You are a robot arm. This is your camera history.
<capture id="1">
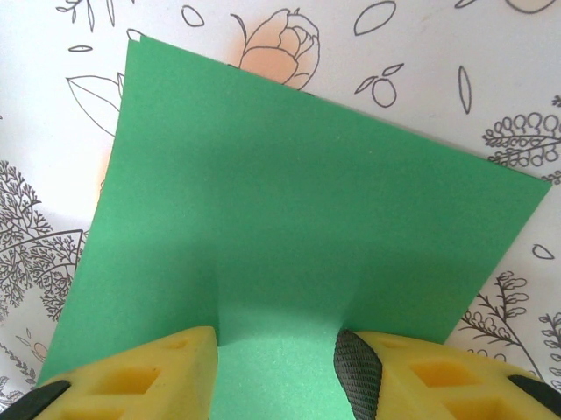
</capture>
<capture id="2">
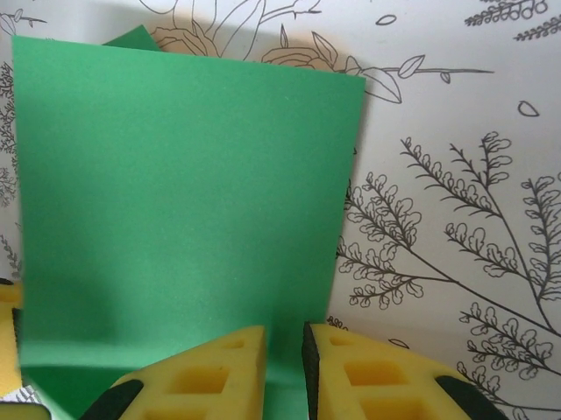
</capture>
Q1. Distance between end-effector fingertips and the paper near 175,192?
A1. 2.0 in

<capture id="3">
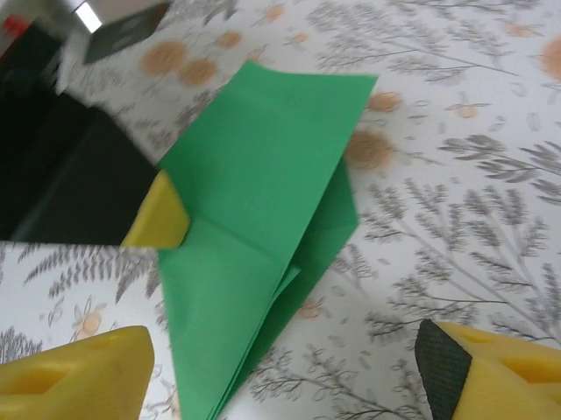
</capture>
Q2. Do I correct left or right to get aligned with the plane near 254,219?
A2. left

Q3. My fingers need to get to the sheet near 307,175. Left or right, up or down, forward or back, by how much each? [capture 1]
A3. right by 0.2 in, up by 1.8 in, forward by 0.2 in

